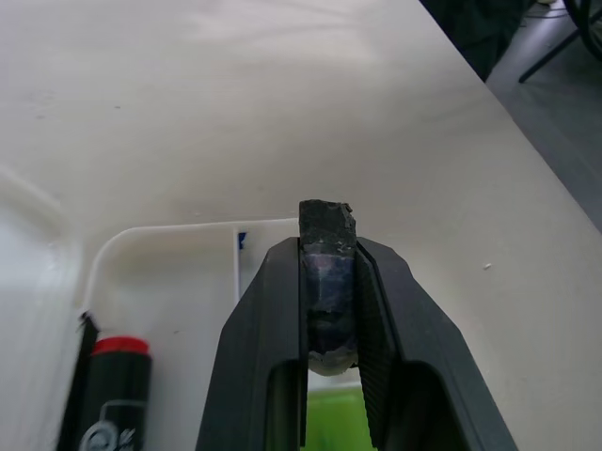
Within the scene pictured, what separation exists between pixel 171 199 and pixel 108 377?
8.0 cm

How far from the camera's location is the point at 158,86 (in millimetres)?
216

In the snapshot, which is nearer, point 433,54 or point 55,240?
point 55,240

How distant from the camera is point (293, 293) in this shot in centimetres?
6.9

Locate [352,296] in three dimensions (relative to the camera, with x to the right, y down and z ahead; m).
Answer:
(0.011, 0.015, 0.081)

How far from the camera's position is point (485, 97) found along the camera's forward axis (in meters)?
0.238

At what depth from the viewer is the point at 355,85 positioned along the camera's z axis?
0.233 metres

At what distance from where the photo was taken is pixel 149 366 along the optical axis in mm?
116

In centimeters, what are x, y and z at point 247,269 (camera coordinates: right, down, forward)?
(-2.0, 1.6, 14.2)

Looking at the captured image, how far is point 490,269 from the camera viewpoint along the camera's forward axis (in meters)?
0.155

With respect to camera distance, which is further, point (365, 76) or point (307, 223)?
point (365, 76)

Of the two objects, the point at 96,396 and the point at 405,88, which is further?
the point at 405,88

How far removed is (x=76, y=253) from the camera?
0.139 metres

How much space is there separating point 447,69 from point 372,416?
0.829 ft

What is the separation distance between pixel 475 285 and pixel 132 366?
0.129 m

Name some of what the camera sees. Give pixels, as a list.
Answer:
- green marker [329,413]

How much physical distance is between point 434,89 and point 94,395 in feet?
0.788

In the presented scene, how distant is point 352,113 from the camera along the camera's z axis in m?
0.214
